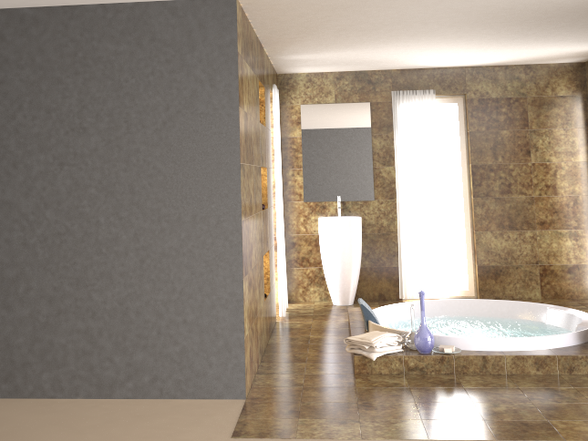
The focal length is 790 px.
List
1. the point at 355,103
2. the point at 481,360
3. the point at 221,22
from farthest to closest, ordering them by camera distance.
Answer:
the point at 355,103
the point at 481,360
the point at 221,22

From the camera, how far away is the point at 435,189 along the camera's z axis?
8.70 metres

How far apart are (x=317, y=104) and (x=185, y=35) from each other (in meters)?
3.90

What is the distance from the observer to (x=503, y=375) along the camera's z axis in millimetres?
5545

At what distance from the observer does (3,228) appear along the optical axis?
5.07 meters

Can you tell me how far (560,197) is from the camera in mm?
8656

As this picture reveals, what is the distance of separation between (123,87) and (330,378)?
2362mm

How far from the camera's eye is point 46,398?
5.11 meters

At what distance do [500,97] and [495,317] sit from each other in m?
2.60

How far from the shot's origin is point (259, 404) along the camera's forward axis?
16.2ft

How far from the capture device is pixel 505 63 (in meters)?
8.47

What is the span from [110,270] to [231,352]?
2.97 ft

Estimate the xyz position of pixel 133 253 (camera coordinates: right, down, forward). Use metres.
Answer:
(-1.01, 0.21, 5.04)

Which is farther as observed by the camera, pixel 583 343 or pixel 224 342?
pixel 583 343

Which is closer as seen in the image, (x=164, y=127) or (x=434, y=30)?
(x=164, y=127)

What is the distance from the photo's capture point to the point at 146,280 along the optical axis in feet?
16.5

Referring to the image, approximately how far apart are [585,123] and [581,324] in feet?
10.5

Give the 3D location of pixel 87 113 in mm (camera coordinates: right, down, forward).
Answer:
(-1339, -683, 5002)

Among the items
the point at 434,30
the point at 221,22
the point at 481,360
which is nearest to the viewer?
the point at 221,22

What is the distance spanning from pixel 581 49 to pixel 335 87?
256cm

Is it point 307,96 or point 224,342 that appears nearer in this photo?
point 224,342

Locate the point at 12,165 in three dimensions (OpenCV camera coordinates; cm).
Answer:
(-183, -35, 505)

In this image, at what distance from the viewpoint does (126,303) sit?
505 cm
